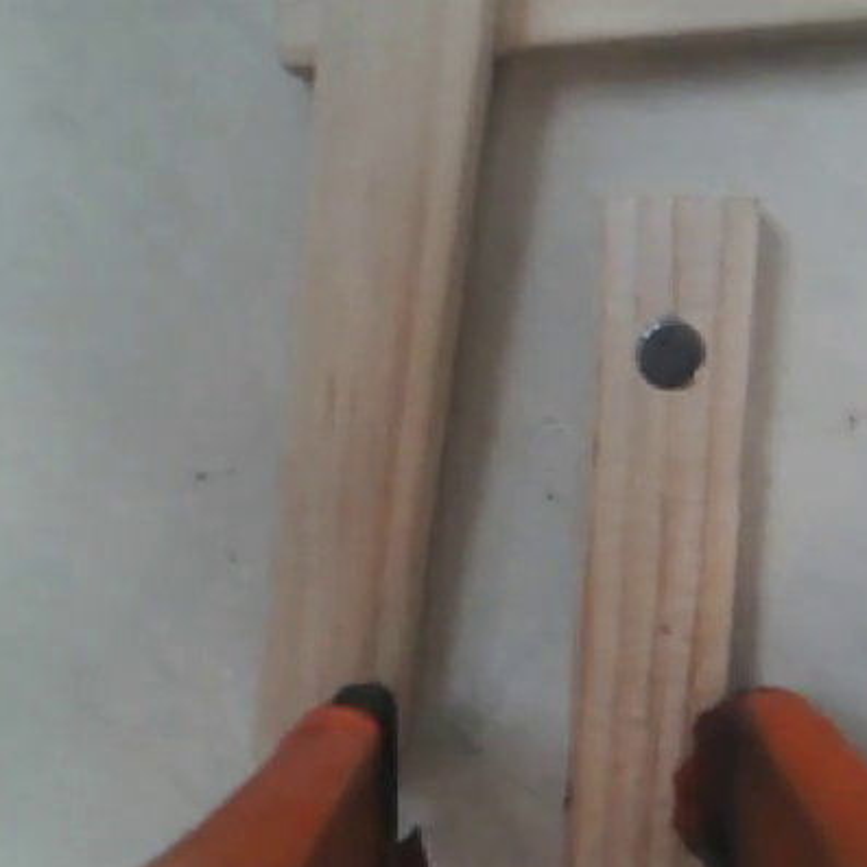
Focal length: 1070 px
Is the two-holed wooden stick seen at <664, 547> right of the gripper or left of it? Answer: right
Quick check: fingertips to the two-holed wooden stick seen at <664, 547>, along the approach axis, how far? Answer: It's 0.3 inches.
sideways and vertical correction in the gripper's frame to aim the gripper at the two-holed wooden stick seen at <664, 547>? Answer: It's 0.4 inches to the right and 0.9 inches up in the gripper's frame.
